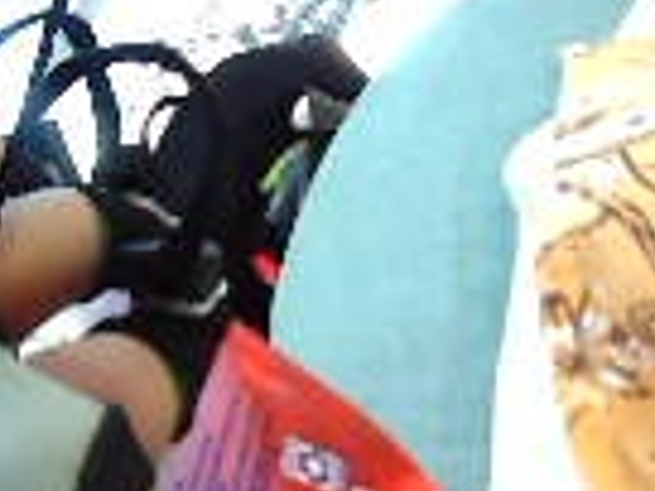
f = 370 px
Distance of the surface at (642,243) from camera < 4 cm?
no
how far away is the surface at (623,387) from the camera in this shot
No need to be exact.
roughly 9 cm
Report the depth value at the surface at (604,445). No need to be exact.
roughly 9 cm
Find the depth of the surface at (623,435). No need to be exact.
roughly 9 cm
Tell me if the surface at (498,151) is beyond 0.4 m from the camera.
no
